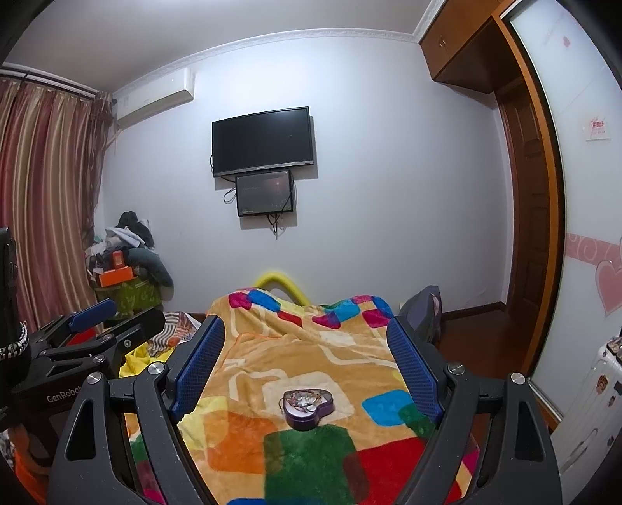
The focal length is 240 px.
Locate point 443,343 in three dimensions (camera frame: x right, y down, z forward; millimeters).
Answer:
(1009, 620, 1440)

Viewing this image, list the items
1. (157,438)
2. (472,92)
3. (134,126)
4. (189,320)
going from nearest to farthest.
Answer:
(157,438)
(189,320)
(472,92)
(134,126)

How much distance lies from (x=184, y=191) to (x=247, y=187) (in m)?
0.557

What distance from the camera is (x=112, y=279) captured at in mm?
1316

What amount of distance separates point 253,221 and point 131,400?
1.683 meters

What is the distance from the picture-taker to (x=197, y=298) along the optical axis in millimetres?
1838

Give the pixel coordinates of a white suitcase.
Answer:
(582, 408)

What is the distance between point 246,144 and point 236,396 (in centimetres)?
154.4

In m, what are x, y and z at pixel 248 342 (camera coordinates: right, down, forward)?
(-0.183, 0.285, 0.758)

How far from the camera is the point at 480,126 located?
1395 millimetres

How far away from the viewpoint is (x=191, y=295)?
1.838 m

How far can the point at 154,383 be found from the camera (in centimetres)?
7.0

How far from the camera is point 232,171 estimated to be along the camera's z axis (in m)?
1.556

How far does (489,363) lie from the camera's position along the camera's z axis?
1.086 meters

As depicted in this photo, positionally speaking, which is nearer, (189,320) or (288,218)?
(189,320)

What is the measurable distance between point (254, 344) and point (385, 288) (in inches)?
49.21

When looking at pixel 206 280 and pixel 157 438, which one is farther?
pixel 206 280

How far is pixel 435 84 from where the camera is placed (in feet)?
4.479
